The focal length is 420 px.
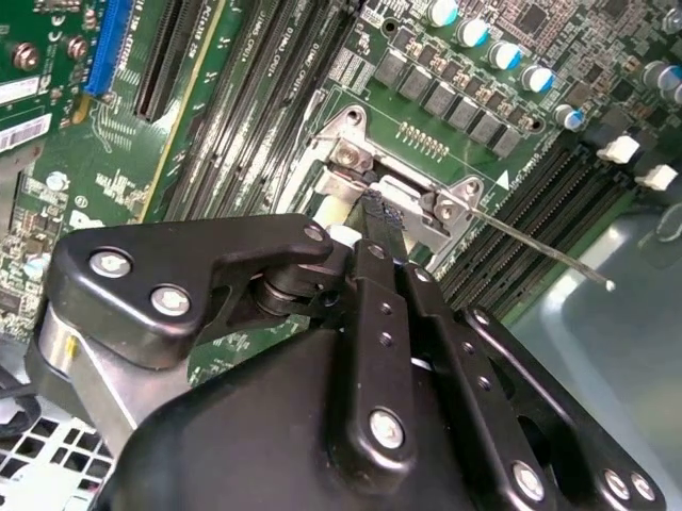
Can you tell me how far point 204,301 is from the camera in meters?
0.072

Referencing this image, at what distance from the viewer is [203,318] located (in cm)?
7.0

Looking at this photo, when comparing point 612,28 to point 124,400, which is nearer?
point 124,400

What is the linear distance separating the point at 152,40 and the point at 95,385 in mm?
119

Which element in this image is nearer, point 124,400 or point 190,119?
point 124,400

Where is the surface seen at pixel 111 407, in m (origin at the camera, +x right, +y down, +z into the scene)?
(-0.035, 0.023, 0.063)

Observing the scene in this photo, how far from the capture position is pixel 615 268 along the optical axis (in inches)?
6.93

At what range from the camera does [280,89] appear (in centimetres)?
15.2

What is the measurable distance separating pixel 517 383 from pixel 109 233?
0.321 ft

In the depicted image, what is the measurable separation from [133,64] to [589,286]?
0.204 m

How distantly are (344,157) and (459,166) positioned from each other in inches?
1.82

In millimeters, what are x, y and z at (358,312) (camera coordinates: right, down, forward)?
(4, 12, 87)

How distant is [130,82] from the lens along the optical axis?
0.502 feet

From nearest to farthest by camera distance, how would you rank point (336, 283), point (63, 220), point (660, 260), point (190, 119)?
point (336, 283), point (190, 119), point (660, 260), point (63, 220)

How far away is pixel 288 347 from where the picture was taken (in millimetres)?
78

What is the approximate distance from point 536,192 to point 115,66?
16.7 centimetres

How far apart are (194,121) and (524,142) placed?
122 millimetres

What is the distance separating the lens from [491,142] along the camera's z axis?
15.8cm

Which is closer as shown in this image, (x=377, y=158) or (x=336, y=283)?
(x=336, y=283)

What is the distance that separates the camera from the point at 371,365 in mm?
72

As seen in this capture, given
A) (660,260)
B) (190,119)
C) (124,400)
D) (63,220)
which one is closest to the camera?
(124,400)

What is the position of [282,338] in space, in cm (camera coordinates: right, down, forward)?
(-2.8, 4.3, 21.4)

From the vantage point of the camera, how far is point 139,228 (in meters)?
0.080
